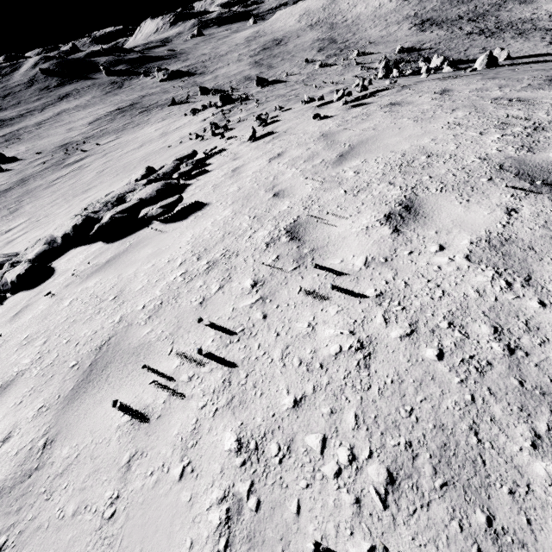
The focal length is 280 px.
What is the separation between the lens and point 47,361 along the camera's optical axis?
262cm

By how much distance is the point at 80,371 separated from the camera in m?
2.31

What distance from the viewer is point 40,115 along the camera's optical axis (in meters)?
62.1

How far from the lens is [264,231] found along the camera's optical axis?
3254 millimetres

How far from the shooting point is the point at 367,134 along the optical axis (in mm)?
4949

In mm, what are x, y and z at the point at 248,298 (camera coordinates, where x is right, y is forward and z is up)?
(-226, 2297, -190)

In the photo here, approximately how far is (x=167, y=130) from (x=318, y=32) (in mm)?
75574

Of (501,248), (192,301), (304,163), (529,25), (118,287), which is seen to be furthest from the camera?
(529,25)

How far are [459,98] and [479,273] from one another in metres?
5.47

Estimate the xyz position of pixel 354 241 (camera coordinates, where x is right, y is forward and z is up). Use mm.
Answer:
(695, 2430, 308)

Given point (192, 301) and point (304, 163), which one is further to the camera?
point (304, 163)

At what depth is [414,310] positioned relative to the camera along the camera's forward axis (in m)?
1.68

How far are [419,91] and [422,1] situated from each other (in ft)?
309

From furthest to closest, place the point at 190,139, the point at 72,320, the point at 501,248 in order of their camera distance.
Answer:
the point at 190,139
the point at 72,320
the point at 501,248

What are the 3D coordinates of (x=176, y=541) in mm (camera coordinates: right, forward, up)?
(-410, 1135, -1090)

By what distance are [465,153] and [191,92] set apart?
192ft

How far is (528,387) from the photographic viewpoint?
3.95 feet

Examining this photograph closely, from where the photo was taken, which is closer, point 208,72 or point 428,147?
point 428,147

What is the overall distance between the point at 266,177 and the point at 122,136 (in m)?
34.0

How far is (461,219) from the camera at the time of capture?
7.37ft

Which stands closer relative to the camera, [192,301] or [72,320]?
[192,301]

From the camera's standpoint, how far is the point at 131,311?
2828 mm

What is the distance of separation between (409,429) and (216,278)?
2.07 m
